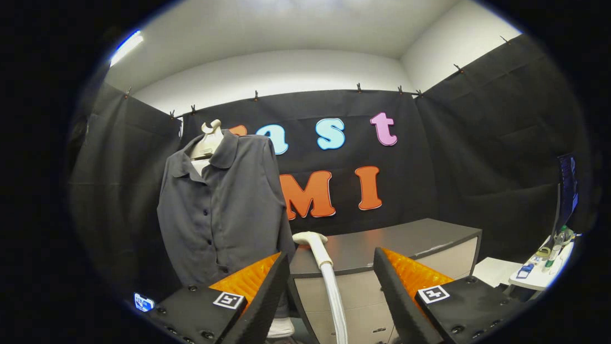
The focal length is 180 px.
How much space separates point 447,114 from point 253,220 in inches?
57.35

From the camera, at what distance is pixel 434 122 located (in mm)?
1128

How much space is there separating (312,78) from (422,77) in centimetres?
127.0

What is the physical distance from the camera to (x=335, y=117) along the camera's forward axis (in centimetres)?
127.3

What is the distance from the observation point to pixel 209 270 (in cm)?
42.5

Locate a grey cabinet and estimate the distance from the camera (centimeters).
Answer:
(391, 242), 48.2 centimeters

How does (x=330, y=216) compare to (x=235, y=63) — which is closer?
(x=330, y=216)

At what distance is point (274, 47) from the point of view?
171.2 cm

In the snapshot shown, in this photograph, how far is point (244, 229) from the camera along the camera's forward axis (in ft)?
1.511

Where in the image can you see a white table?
(540,275)

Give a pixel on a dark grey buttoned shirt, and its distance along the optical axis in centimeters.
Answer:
(222, 209), 47.6 centimeters

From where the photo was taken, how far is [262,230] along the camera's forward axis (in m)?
0.461

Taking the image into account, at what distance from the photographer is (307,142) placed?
124.1cm

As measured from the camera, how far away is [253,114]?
132.7 centimetres

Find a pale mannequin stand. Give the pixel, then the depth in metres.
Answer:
(208, 140), 0.570 metres

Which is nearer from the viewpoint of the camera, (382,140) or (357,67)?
(382,140)

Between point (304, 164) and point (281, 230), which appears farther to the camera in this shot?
point (304, 164)

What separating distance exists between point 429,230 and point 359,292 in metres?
0.373

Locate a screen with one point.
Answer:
(567, 195)

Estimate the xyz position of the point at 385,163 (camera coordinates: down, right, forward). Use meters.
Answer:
(-0.077, 0.561, 1.197)

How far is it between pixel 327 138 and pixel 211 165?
88.5 centimetres

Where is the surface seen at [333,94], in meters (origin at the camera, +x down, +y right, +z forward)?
(-0.721, 0.203, 1.331)
